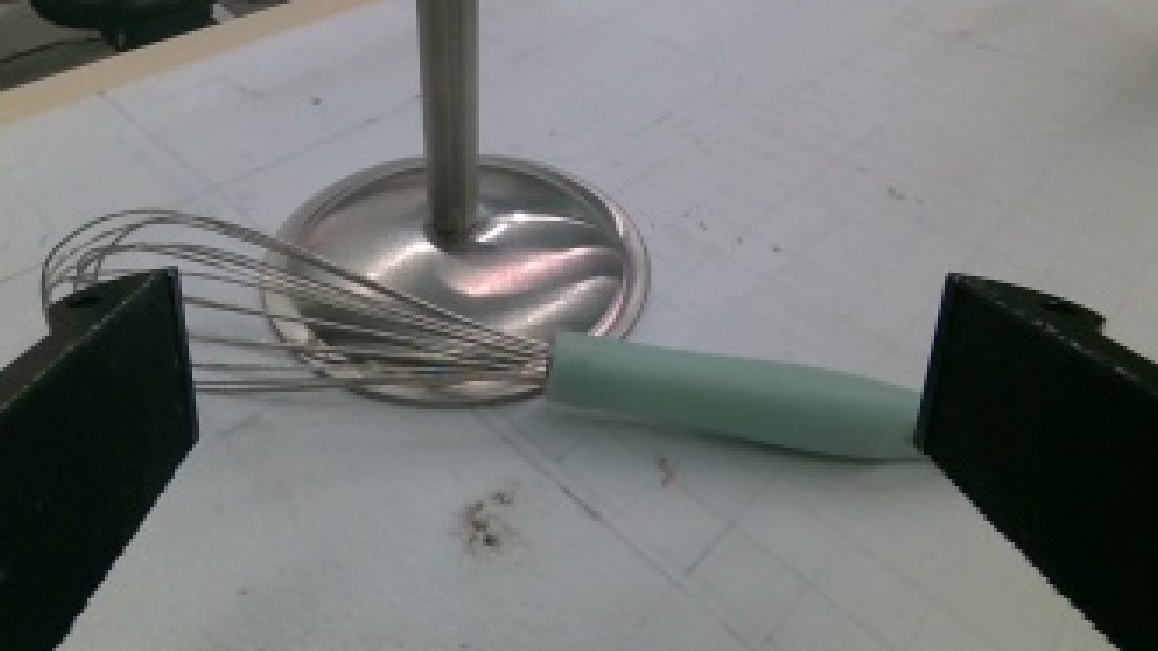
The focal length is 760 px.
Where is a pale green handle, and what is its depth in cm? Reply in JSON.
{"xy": [792, 407], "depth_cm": 21.7}
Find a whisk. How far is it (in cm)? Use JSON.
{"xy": [369, 337], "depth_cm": 26.0}
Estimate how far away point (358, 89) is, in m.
0.411
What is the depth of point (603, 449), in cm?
23.0
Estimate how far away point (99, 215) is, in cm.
32.6
